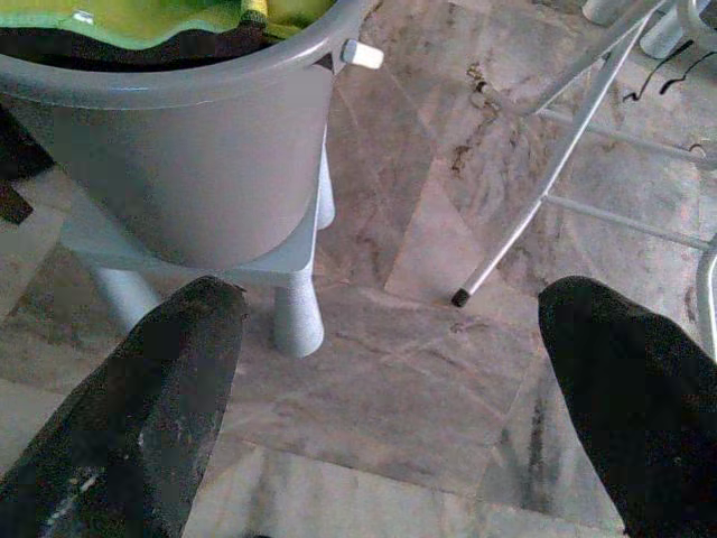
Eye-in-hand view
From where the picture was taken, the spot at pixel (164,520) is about 64 millimeters away.
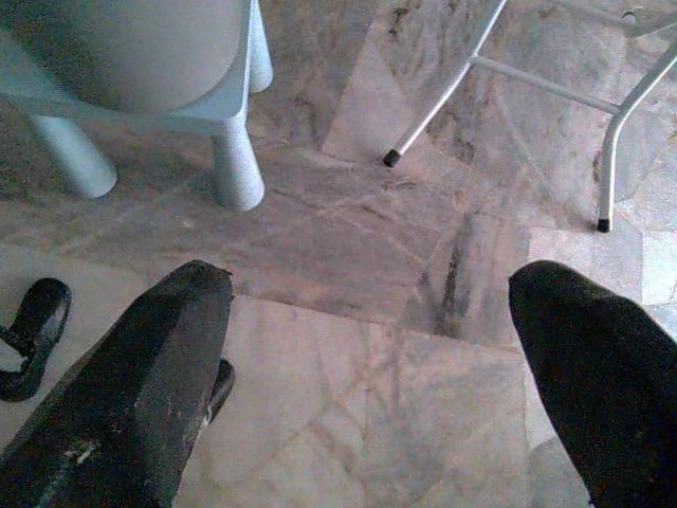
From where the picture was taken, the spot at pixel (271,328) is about 776 millimeters away.
